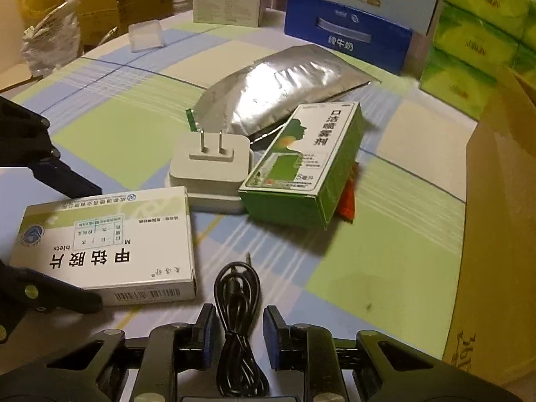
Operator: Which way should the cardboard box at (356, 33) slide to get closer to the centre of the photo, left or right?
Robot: Left
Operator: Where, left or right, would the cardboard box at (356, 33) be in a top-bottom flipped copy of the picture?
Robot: Right
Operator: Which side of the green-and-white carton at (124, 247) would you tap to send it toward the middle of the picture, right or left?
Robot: Left
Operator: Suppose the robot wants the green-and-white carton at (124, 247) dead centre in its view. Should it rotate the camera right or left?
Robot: Left
